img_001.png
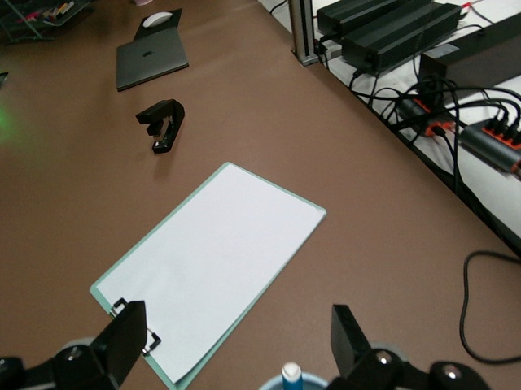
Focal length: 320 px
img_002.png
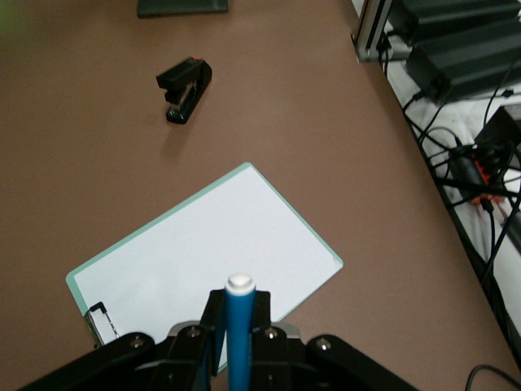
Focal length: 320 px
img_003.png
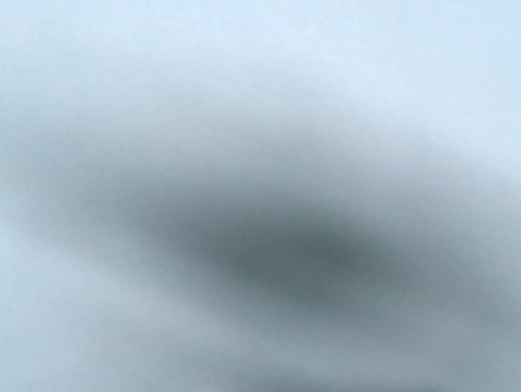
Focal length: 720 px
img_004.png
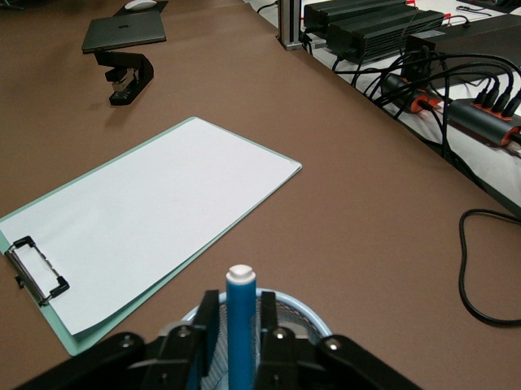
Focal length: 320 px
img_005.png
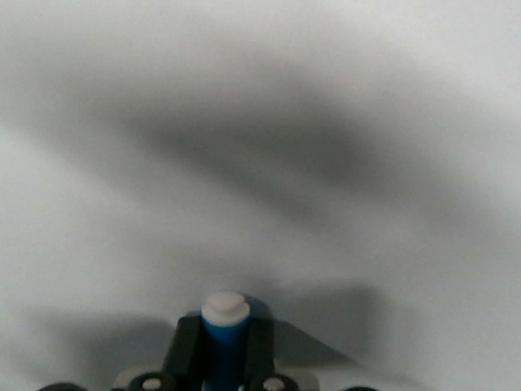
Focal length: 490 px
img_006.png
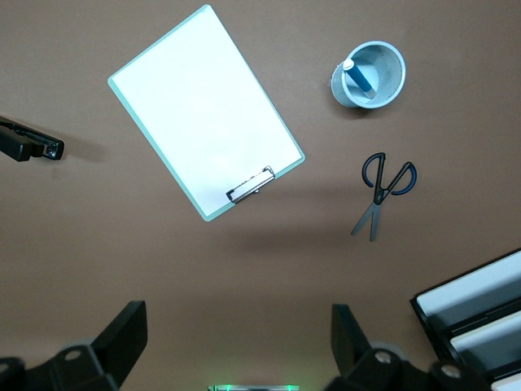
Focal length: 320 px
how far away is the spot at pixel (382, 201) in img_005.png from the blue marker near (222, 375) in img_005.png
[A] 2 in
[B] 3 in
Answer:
B
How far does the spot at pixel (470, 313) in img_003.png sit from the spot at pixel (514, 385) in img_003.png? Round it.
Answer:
1 in
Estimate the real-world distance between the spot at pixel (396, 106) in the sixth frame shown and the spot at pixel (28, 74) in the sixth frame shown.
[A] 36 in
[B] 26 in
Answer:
B
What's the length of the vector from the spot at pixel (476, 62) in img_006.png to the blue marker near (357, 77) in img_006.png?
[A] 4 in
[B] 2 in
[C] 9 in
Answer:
C
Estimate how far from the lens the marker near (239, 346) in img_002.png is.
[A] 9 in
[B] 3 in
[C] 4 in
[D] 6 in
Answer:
D
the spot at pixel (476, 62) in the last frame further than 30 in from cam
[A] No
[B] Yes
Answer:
A
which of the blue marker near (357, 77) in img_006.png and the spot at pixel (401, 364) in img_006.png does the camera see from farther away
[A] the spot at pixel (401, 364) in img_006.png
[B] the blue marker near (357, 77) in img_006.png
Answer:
B
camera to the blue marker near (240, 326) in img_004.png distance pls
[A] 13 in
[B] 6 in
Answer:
B
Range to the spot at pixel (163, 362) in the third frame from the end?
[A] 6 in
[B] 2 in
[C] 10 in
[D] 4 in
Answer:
D
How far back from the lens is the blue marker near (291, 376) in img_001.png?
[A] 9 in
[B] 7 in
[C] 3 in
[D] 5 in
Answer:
A
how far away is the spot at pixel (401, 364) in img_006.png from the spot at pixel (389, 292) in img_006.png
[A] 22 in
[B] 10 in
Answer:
A
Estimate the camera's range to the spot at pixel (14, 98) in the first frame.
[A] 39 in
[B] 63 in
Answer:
A
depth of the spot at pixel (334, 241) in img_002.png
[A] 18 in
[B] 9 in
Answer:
A
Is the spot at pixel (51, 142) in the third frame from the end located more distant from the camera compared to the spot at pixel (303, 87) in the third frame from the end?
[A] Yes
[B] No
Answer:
B
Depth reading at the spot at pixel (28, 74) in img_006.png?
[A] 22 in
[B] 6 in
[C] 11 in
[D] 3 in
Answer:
A
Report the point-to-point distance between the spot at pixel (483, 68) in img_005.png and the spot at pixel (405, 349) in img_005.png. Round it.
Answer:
4 in
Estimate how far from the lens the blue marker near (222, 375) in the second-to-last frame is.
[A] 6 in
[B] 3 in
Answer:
A
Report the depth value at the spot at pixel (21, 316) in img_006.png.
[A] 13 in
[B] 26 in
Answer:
B
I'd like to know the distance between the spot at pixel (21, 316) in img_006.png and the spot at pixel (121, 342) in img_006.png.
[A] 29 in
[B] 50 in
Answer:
A
